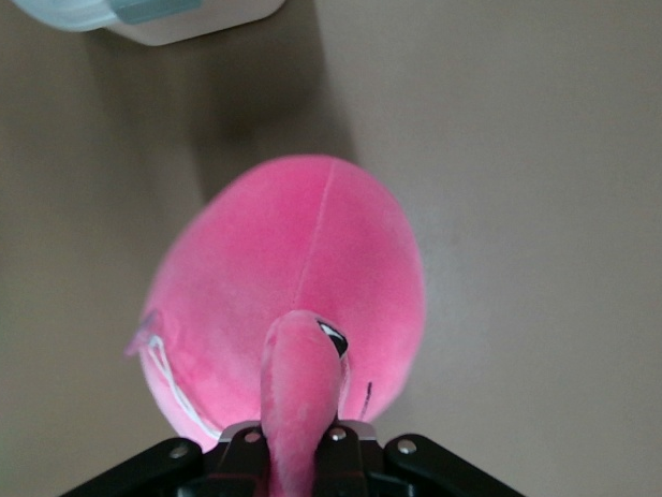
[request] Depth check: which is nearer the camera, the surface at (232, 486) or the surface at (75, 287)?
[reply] I'd say the surface at (232, 486).
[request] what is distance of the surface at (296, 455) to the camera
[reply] 11.0 cm, roughly.
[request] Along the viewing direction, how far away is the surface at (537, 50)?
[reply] Estimated at 42.6 cm.
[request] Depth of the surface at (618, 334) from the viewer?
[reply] Looks like 46.6 cm.
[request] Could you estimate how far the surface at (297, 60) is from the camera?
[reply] Somewhere near 44.6 cm.
